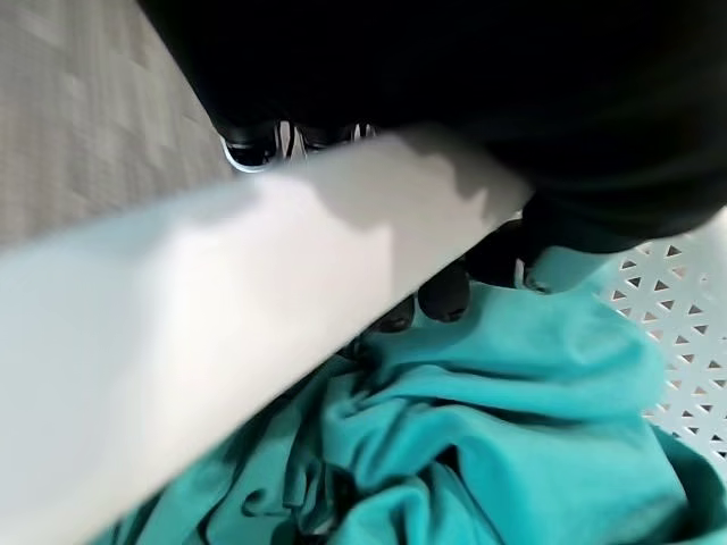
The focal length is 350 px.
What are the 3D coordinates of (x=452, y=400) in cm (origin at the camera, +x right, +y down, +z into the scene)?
(2.6, 3.5, 11.3)

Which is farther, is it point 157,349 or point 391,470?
point 391,470

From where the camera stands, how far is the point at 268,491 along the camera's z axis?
4.51 inches

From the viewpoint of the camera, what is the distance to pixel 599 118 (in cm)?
4.9

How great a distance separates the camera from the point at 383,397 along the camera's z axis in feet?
0.374

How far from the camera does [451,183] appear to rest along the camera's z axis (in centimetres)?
7.1

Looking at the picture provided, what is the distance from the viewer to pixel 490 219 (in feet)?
0.251

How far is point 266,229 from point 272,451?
87 mm

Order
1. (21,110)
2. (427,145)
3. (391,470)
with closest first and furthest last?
(427,145) → (391,470) → (21,110)

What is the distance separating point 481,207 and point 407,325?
4.1 cm

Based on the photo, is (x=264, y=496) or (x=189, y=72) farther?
(x=264, y=496)

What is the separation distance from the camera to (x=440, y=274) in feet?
0.312

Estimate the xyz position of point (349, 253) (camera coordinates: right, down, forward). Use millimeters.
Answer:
(-4, -7, 63)

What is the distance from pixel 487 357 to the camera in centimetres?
11.5

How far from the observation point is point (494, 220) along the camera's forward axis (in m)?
0.077

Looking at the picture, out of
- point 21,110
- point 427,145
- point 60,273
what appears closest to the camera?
point 60,273

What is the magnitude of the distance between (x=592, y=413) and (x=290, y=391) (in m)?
0.101

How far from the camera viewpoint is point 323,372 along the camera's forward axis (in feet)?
0.423

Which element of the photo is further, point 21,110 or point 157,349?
point 21,110

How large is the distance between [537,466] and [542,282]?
0.057 metres

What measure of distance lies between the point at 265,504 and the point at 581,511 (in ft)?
0.321

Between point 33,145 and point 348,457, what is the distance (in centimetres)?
98.5

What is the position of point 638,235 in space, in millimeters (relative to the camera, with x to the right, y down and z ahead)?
(52, -11, 70)
